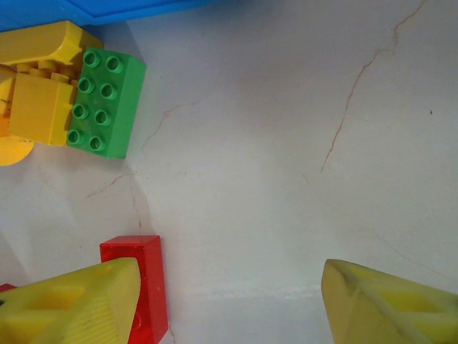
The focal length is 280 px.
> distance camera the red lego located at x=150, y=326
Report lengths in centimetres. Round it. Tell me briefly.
The distance from the camera to the red lego located at x=150, y=326 is 17 centimetres.
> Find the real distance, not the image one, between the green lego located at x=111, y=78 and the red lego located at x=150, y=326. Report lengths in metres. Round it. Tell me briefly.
The green lego located at x=111, y=78 and the red lego located at x=150, y=326 are 0.15 metres apart.
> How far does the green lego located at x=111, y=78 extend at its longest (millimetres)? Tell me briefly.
The longest side of the green lego located at x=111, y=78 is approximately 62 millimetres.
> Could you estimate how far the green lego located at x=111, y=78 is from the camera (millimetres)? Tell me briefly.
Looking through the camera, the green lego located at x=111, y=78 is about 168 millimetres away.
